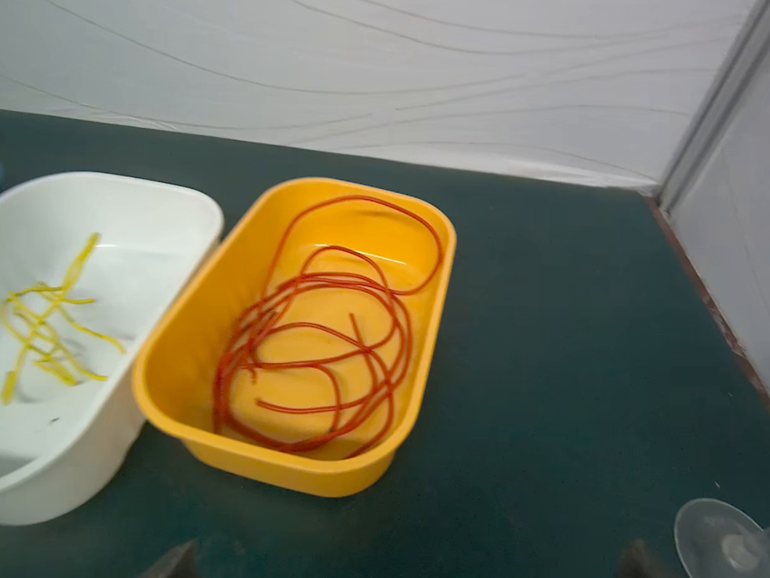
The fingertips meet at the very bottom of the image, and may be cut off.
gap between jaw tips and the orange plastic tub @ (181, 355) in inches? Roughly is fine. 9 in
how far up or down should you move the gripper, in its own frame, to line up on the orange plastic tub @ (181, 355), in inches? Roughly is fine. 2 in down
